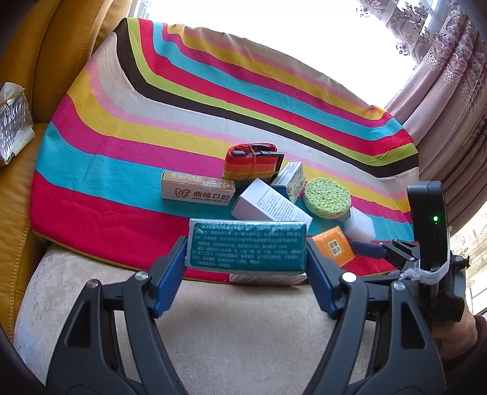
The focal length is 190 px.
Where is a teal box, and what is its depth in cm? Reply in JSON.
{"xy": [257, 247], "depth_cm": 9.8}
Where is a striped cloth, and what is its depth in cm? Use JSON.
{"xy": [163, 96], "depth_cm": 32.4}
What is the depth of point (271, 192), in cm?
21.3
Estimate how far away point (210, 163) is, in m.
0.26
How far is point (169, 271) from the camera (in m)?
0.08
